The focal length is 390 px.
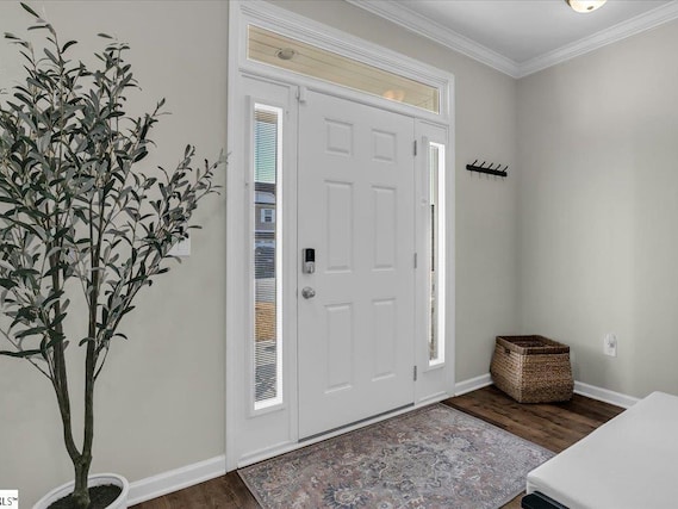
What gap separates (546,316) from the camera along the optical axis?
11.1ft

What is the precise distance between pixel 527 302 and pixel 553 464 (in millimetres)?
2474

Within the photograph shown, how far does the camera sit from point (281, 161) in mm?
2271

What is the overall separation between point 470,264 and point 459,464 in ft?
5.20

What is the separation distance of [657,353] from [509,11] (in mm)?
2604

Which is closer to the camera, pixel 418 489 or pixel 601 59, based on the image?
pixel 418 489

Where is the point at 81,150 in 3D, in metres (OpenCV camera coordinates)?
(-0.84, -0.34, 1.28)

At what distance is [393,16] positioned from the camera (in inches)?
106

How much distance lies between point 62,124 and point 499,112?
3302 mm

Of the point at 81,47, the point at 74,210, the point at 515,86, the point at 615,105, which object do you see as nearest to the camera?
the point at 74,210

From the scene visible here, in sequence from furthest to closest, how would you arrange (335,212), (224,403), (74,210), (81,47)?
(335,212) > (224,403) > (81,47) > (74,210)

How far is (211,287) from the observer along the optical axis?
2.05 meters

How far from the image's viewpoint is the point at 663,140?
2.71 meters

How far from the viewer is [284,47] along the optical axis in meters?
2.31

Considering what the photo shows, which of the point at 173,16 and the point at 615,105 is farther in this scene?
the point at 615,105

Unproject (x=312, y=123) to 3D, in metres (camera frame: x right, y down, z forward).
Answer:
(-0.16, -0.79, 2.36)

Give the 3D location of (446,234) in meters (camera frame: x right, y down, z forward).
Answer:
(0.84, -0.16, 3.06)

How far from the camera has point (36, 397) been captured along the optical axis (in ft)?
5.41

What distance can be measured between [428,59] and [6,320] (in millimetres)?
2975

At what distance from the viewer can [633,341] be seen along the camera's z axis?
2861mm

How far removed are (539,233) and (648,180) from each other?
0.86 m

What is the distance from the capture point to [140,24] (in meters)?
1.85

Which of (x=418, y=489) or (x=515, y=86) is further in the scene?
(x=515, y=86)
